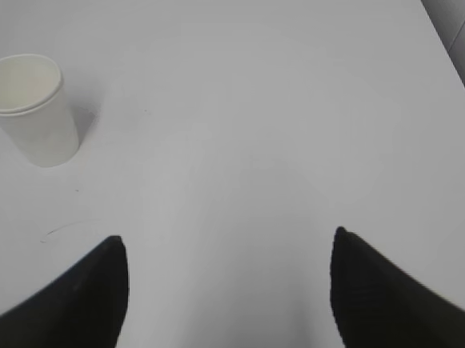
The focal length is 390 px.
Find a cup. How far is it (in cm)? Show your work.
Location: (19, 88)
Edges: (10, 56), (39, 166)
Span in pixels = √((39 − 10)² + (166 − 56)²) = 114 px
True span ≈ 10.4 cm
Distance = focal length × true span / span in pixels = 390 × 10.4 / 114 = 35.6 cm
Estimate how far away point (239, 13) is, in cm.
56.8
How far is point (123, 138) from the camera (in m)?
0.422
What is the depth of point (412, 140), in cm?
43.1
